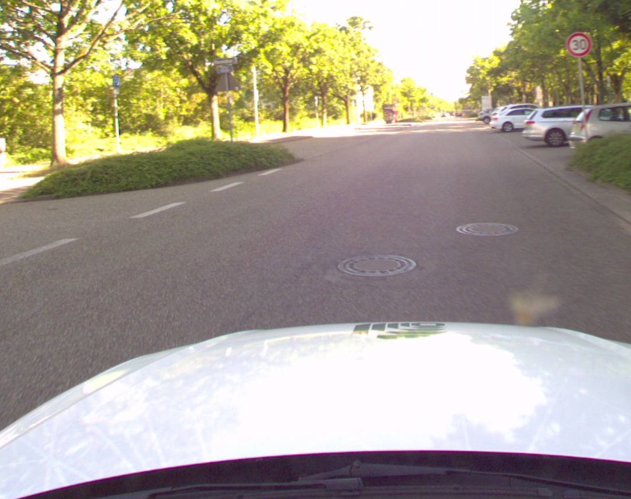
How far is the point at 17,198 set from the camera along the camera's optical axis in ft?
45.9

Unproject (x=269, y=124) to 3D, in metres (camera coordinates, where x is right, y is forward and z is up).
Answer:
(-3.60, 44.90, 9.89)

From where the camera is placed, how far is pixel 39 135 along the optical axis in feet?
70.9

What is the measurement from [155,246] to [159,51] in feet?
71.6

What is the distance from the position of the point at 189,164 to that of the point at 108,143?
11.5 meters

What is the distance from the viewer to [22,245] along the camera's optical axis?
8.14 m

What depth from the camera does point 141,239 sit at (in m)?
7.88

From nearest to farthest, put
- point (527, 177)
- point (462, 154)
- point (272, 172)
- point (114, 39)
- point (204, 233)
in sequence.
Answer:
point (204, 233) → point (527, 177) → point (272, 172) → point (462, 154) → point (114, 39)

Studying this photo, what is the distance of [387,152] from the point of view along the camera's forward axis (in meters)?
20.9

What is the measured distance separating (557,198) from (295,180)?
645 cm

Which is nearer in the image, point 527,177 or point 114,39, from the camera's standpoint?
point 527,177

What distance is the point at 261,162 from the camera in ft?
56.1

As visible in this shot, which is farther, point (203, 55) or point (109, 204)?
point (203, 55)

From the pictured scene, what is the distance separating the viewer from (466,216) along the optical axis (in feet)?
26.1

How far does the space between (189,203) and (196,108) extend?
91.0 feet

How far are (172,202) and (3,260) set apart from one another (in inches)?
160

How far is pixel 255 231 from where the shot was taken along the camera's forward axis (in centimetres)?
780

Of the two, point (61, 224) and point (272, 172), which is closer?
point (61, 224)

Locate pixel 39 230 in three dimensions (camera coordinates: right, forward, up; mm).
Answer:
(-4101, 9291, 380)

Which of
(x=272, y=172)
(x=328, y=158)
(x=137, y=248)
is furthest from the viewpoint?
(x=328, y=158)

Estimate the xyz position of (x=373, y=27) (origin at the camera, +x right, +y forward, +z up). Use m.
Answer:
(5.11, 46.82, 19.20)

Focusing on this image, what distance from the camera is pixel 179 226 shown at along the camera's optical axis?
873 cm

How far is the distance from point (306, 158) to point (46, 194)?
8.48 m
